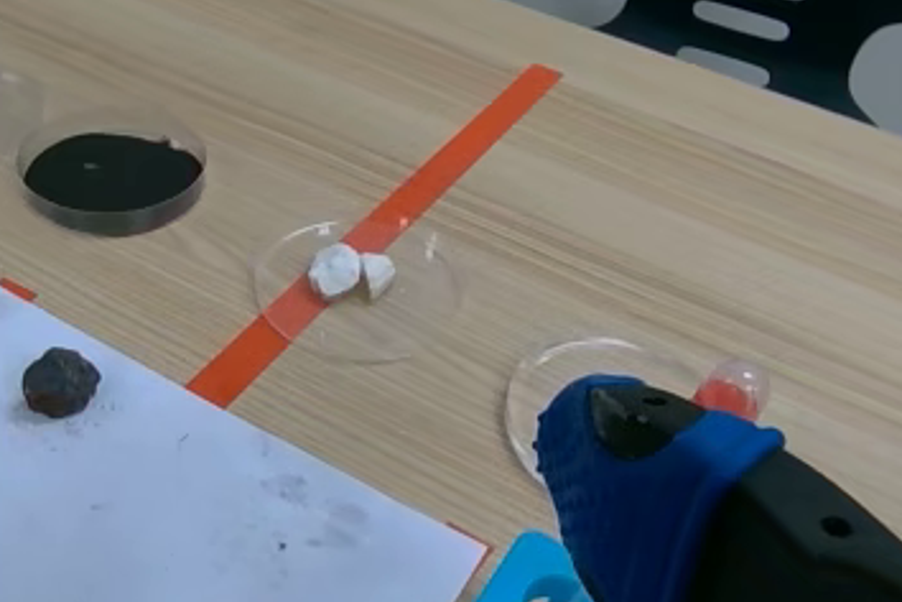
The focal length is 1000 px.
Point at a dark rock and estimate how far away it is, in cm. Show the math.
Location: (59, 383)
Edges: (40, 412), (78, 354)
Size in pixels = sqrt((78 - 40)^2 + (412 - 354)^2) = 69 px
Physical size: about 2.6 cm
Depth = focal length * physical size / size in pixels = 1000 * 2.6 / 69 = 37.7 cm
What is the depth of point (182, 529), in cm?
34.6
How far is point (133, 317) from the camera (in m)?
0.416
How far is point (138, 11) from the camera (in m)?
0.593
